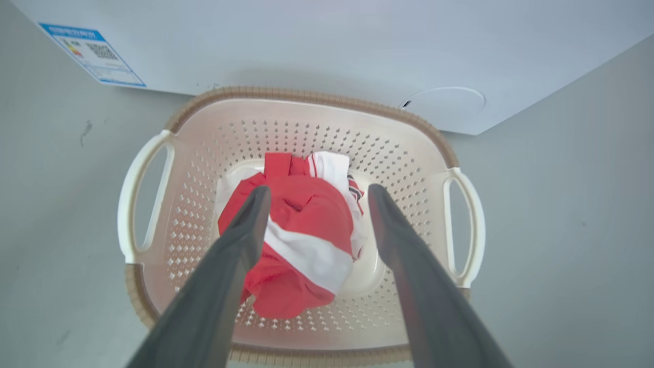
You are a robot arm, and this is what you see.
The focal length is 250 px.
Input: For this image, determine the depth of pixel <368, 255>. Report lengths in meters. Number only.
Output: 0.364
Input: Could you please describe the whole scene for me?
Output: A pale plastic basket with a brownish rim and perforated sides sits on a grey floor, holding red and white fabric items. A white appliance-like object with a blue and white label stands beside it. Two dark, blurry gripper fingers reach into the view from the bottom.
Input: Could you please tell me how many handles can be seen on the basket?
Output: Two handles.
Input: Say how far the point at <85, 132> is from pixel <63, 207>. Report lengths in meters. Number only.
Output: 0.116
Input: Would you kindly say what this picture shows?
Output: It shows a top-down view of a light-colored laundry-style basket with red and white fabric inside, next to a white appliance-like object, with two dark gripper fingers in front.
Input: Between pixel <500, 92> and the point at <85, 132>, what's closest to the camera?
Output: pixel <500, 92>
